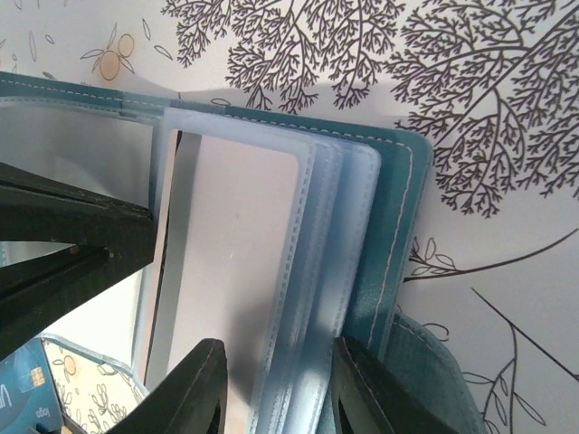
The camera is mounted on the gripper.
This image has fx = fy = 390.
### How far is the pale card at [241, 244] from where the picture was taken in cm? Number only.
9.6

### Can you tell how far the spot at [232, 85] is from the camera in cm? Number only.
11.4

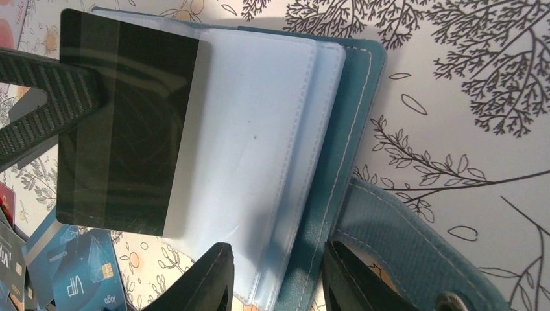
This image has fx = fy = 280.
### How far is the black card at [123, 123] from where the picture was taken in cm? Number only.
11.0

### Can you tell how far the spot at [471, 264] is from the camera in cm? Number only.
7.6

